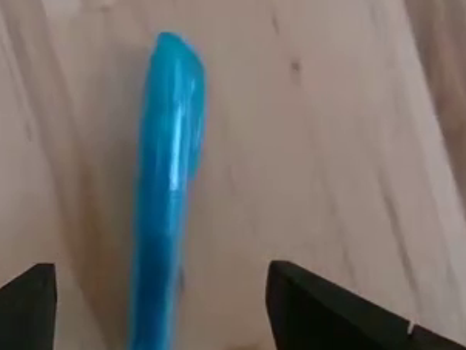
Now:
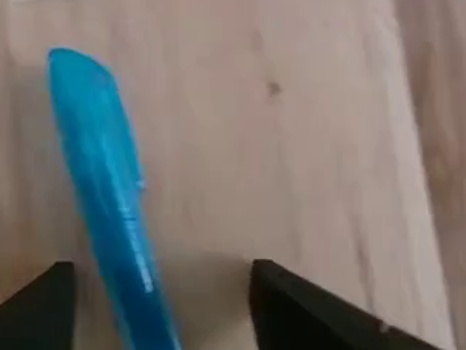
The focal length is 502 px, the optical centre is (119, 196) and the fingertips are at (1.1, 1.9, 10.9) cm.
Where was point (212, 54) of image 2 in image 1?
[236, 42]
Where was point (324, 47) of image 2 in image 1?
[337, 25]
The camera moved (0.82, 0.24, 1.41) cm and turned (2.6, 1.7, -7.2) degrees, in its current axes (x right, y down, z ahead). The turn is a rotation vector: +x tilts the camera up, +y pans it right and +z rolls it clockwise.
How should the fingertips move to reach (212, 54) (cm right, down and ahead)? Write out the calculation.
In image 1: (236, 42)
Lens distortion: small
Corrected for the turn = (236, 42) rotated by (-2.6, -1.7, 7.2) degrees = (236, 82)
Parallax in y = 82 − 54 = 28 px
Pixels from centre = 82 − 196 = -114 px
Depth = (focal length × move down − pixels from centre × move ahead) ÷ parallax = (502 × 0.24 − (-114) × 1.41) ÷ 28 = (120.48 − (-160.74)) ÷ 28 = 281.22 ÷ 28 = 10.0 cm
Right of the camera = (x − centre x) × depth ÷ focal length = (212 − 119) × 10.0 ÷ 502 = 1.9 cm
Down from the camera = (y − centre y) × depth ÷ focal length = (54 − 196) × 10.0 ÷ 502 = -2.8 cm
From the fingertips = (right, down, depth) − fingertips = (1.9, -2.8, 10.0) − (1.1, 1.9, 10.9) = (0.8, -4.7, -0.9) cm
If I closed now, would that point be between the fingertips? no
